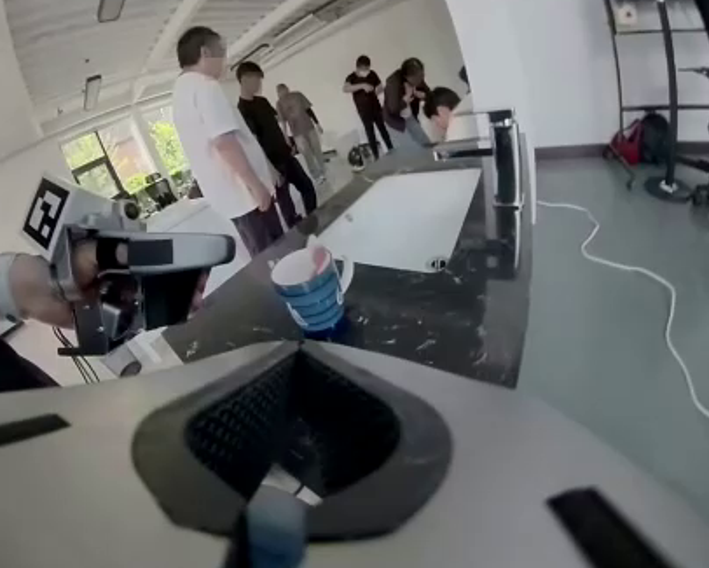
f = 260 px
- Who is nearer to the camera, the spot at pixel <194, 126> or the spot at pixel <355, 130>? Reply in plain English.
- The spot at pixel <194, 126> is the nearer one.
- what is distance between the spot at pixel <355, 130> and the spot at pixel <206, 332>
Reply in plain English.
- Somewhere around 5.48m.
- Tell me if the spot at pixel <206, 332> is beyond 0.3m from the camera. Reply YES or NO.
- YES
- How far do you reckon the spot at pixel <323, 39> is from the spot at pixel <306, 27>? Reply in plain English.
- It comes to 0.57m.
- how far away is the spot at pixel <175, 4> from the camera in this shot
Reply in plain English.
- I'd say 1.38m.
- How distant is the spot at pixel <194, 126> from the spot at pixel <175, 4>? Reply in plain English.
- It's about 2.65m.
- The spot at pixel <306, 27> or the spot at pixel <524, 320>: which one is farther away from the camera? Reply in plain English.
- That would be the spot at pixel <306, 27>.
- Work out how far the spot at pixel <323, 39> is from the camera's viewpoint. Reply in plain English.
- Somewhere near 3.66m.
